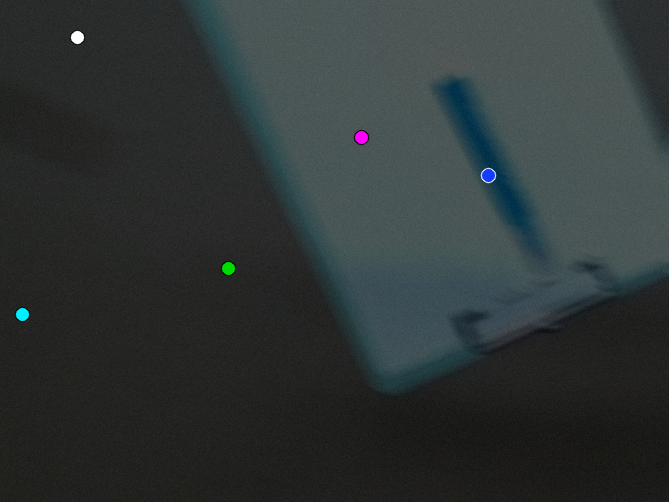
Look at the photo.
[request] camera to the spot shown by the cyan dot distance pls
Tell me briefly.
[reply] 62.4 centimeters, roughly.
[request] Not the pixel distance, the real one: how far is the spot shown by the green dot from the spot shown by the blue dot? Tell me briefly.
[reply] Roughly 17.2 centimeters in a straight line.
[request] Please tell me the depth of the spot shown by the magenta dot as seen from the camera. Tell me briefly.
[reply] 56.1 centimeters.
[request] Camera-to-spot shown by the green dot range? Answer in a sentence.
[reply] That's 59.2 centimeters.
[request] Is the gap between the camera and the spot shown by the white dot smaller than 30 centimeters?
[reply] No
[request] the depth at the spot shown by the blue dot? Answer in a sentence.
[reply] I'd estimate 54.0 centimeters.
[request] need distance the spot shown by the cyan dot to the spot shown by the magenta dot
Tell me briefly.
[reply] 24.4 centimeters or so.
